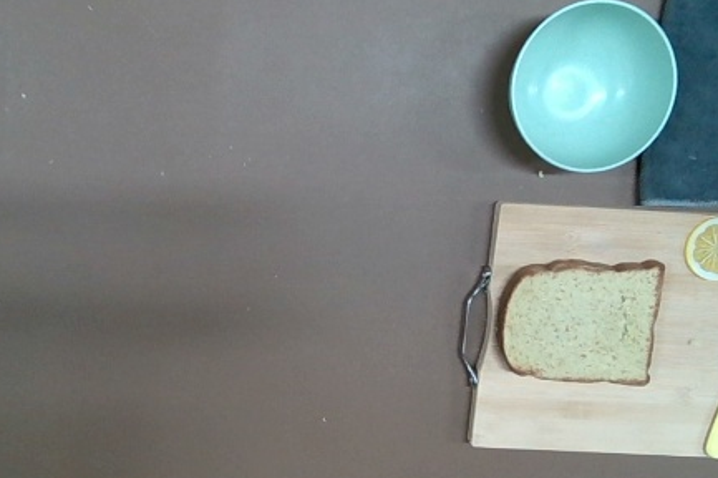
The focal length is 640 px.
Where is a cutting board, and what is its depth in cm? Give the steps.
Position in the image: (662, 417)
Opposite edges: (650, 453), (661, 211)
Size in pixels = sqrt((661 - 650)^2 + (453 - 211)^2) = 242 px
True size: about 23.7 cm
Depth = focal length * true size / size in pixels = 640 * 23.7 / 242 = 62.7 cm
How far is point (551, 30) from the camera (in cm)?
51.4
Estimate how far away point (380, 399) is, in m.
0.616
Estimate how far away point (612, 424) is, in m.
0.616
